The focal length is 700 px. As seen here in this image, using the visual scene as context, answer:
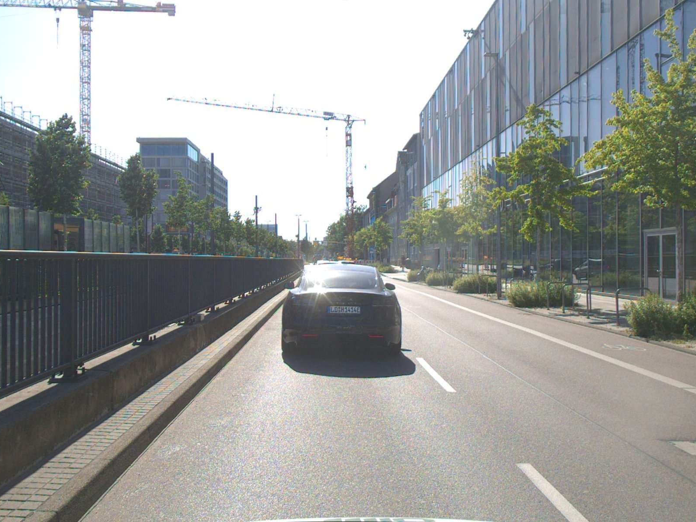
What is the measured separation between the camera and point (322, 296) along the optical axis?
10.5m

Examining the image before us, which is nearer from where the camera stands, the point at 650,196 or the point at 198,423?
the point at 198,423

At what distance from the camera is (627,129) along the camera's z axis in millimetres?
14481

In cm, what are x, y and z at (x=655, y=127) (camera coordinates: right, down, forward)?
(673, -279, 1544)

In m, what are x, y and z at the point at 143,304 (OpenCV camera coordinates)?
(-2.32, 0.47, 7.96)

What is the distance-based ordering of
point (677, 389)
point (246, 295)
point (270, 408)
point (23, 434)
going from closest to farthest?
point (23, 434) < point (270, 408) < point (677, 389) < point (246, 295)

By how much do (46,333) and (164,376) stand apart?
9.77ft

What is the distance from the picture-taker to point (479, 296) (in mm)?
30554

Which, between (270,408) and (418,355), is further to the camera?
(418,355)

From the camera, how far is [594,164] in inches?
650

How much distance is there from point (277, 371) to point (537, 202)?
17077mm

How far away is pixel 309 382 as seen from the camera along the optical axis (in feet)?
29.2

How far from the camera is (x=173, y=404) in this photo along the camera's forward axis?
6.65m

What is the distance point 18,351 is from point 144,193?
30340mm

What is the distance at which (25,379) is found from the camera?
4.78m

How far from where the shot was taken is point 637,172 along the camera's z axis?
1594 centimetres

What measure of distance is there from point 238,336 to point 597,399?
6.53m

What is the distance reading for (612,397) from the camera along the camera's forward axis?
8.34 m

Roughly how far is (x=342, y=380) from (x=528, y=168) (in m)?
17.9

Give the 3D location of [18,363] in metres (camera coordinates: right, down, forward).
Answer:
(-2.20, 0.65, 4.68)

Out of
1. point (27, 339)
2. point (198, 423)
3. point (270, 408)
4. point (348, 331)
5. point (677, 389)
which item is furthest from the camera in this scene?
point (348, 331)

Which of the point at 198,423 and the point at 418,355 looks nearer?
the point at 198,423

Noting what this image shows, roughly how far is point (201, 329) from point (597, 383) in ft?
18.6
